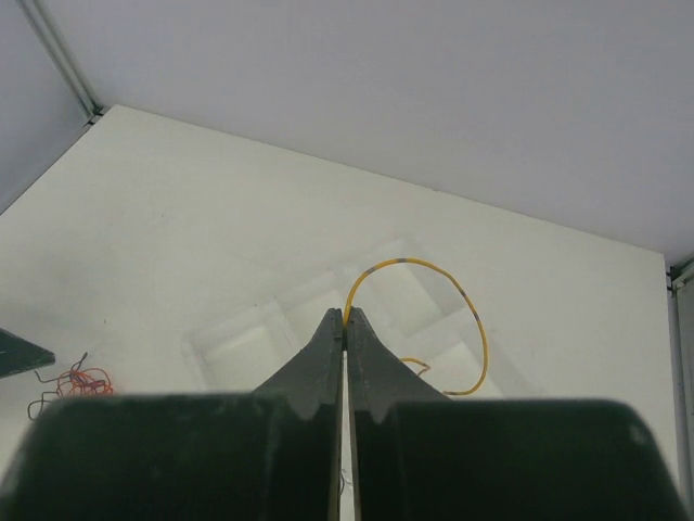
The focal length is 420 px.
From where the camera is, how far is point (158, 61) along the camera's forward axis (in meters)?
0.75

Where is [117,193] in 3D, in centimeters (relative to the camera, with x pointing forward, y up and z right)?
(75.7, 13.1, -41.6)

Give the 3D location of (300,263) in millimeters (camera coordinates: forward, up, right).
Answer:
(686, 5, -77)

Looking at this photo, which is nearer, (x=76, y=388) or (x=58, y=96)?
(x=76, y=388)

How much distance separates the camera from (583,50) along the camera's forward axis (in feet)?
1.66

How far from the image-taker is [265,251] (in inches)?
27.45

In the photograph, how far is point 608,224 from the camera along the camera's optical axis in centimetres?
70.4

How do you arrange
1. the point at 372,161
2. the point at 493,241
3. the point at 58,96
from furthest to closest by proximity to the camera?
the point at 58,96
the point at 372,161
the point at 493,241

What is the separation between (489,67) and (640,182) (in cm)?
28.9

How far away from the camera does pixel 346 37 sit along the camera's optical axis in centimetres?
59.6

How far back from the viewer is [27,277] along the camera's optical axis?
66.1cm

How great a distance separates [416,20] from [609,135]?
308 mm

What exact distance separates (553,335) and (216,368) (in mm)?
494

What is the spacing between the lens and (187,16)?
657 millimetres

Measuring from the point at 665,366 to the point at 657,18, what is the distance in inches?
18.00

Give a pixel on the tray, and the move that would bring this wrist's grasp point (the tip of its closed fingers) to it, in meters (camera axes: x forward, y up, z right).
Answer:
(244,331), offset (0.465, -0.077, -0.149)

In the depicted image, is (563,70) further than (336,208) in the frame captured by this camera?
No

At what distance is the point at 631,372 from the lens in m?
0.60

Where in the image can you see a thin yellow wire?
[470,303]
